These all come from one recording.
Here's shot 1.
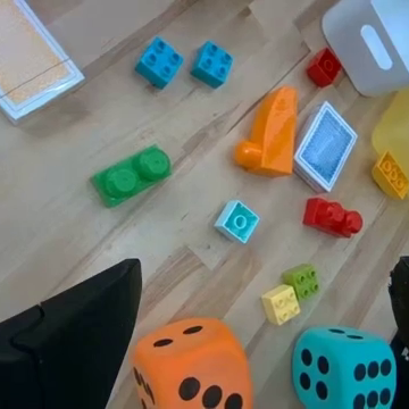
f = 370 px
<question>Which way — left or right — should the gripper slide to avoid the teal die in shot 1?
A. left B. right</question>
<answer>A</answer>
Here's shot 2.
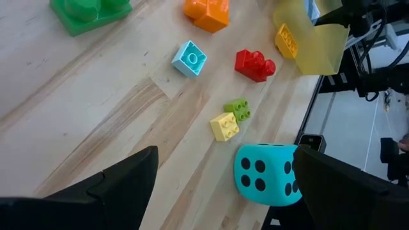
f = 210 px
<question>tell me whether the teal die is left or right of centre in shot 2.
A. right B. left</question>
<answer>A</answer>
